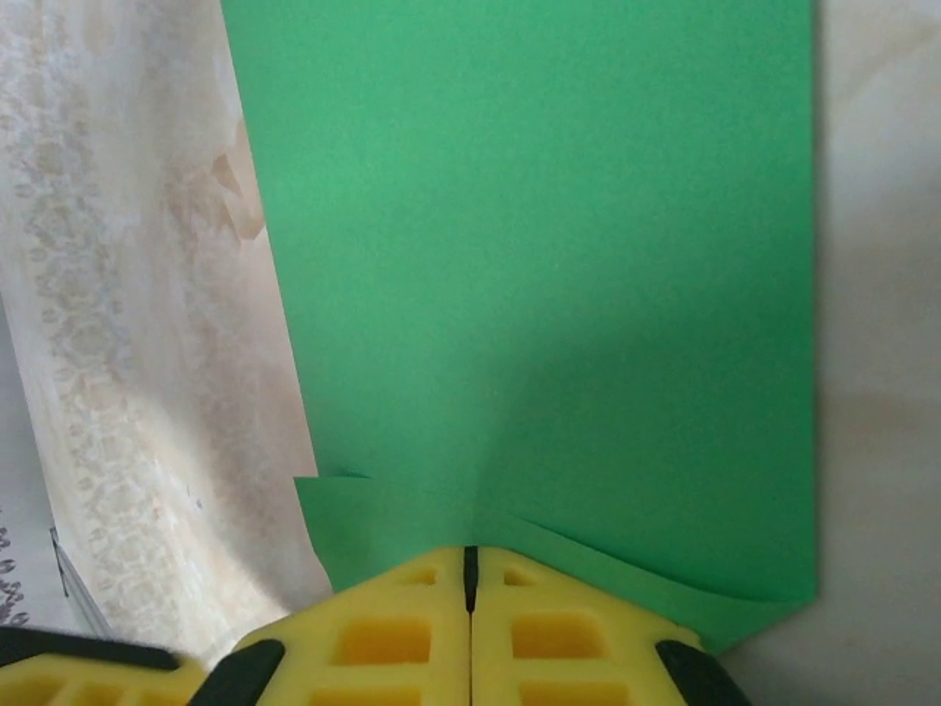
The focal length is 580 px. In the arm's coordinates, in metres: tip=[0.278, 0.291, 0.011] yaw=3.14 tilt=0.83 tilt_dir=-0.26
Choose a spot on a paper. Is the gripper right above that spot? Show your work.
Paper: at (544, 265)
Going straight down, the gripper lands at: (485, 571)
Offset right in the image ≈ 0.011 m
Offset up in the image ≈ 0.051 m
Image right, in the arm's axes = (cos(yaw), sin(yaw)) = (cos(3.14), sin(3.14)) = (-1.000, 0.002)
Image up, in the arm's axes = (-sin(yaw), cos(yaw)) = (-0.002, -1.000)
Move = offset right * image right + offset up * image up = 0.011 * (-1.000, 0.002) + 0.051 * (-0.002, -1.000) = (-0.011, -0.051) m
New position = tip + move = (0.278, 0.291) + (-0.011, -0.051) = (0.267, 0.240) m
Length of the move = sqrt((-0.011)^2 + (-0.051)^2) = 0.052 m
Lined up (within 0.02 m)? 0.052 >= 0.02, so no
